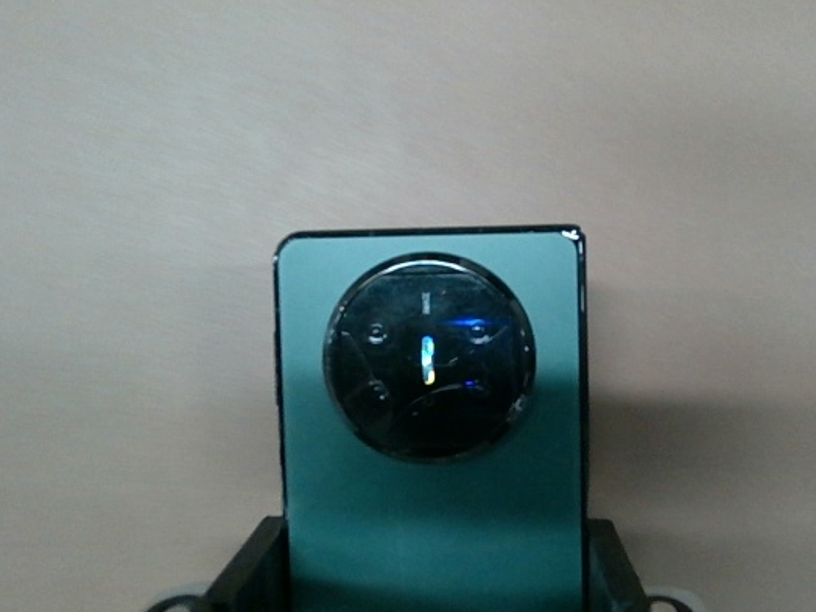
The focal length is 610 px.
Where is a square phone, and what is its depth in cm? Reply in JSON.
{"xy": [433, 380], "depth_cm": 12.7}
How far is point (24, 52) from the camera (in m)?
0.182
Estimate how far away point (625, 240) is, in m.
0.194
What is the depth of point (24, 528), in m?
0.186
